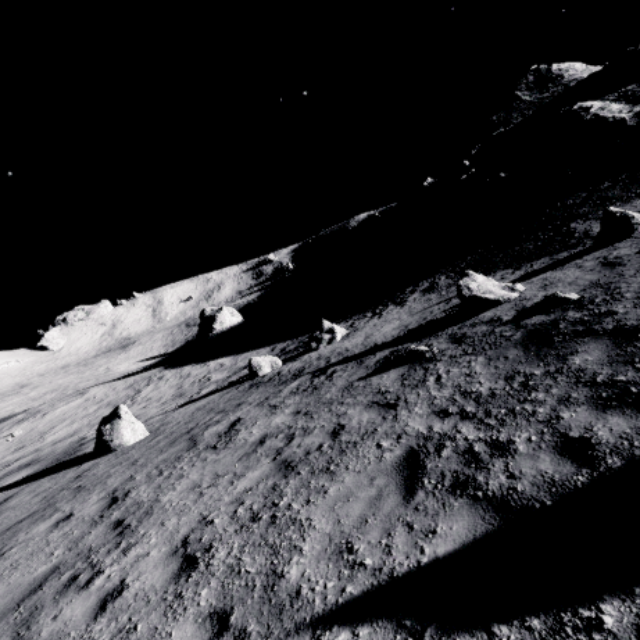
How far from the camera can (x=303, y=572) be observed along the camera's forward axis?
4811 mm

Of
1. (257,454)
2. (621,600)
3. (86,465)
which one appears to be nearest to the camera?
(621,600)

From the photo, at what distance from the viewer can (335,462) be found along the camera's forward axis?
6.91 meters

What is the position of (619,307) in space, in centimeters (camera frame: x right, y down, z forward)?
(533, -23, 805)

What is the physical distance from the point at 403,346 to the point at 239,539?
759 cm

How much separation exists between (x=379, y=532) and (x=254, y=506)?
7.76 ft

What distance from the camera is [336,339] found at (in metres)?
19.6

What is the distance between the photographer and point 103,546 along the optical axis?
7.19 metres

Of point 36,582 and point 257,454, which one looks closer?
point 36,582

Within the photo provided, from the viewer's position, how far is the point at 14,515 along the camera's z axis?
425 inches

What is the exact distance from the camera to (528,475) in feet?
16.1

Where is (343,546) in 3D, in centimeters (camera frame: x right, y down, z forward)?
(25, 244, 496)

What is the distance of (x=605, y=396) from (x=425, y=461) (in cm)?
235

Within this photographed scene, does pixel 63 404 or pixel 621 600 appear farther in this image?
pixel 63 404

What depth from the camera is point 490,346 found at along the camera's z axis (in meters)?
9.06

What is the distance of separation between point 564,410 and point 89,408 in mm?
32753

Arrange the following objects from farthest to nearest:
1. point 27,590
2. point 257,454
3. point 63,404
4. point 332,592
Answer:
point 63,404 → point 257,454 → point 27,590 → point 332,592

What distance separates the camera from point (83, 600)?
5.87 meters

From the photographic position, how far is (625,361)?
6.19 meters

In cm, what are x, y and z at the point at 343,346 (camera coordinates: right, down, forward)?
(88, 100, 1705)

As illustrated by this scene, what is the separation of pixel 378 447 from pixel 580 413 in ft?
8.99

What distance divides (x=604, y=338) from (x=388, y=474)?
4144mm

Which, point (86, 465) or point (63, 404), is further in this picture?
point (63, 404)
